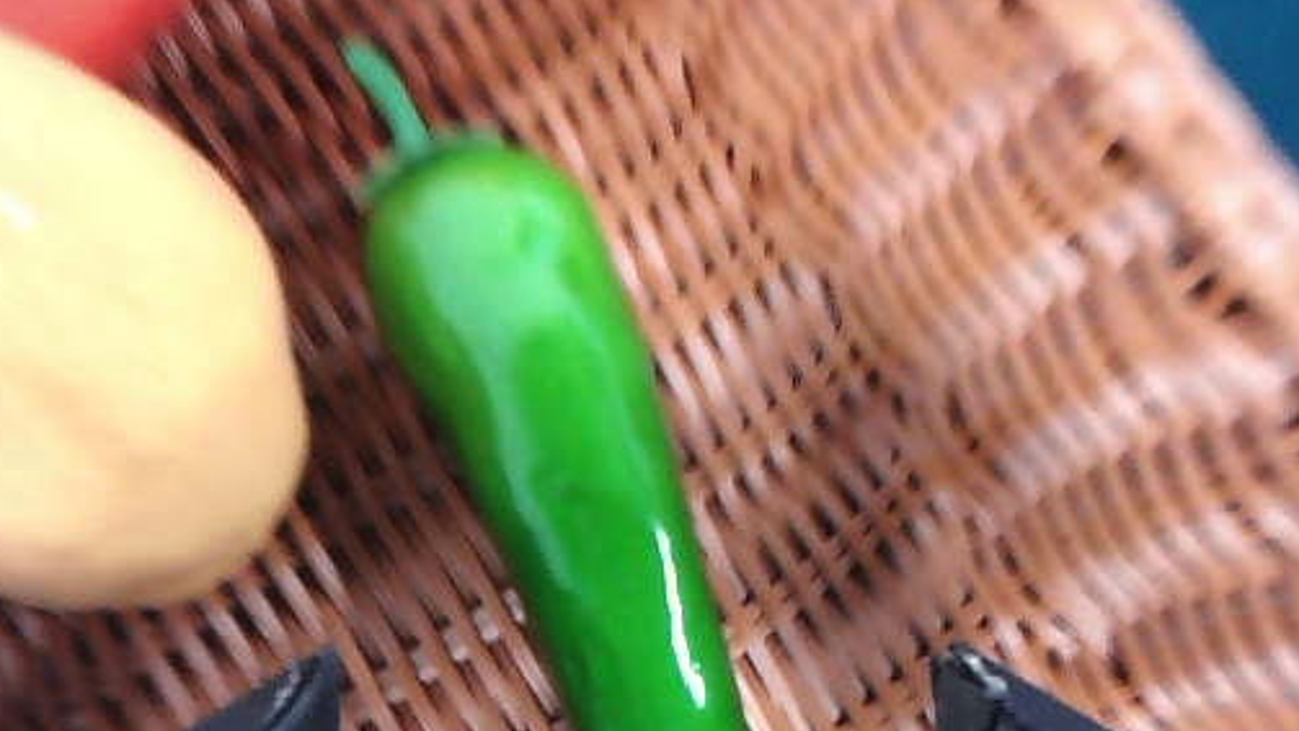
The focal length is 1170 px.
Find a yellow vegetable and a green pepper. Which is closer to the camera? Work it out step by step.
Yellow vegetable: at (16, 324), depth: about 12.5 cm
Green pepper: at (584, 608), depth: about 15.1 cm
Compare the depths: 12.5 < 15.1
Closer: yellow vegetable
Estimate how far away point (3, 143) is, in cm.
12.6
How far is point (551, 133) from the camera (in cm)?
19.0
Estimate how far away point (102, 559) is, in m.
0.133
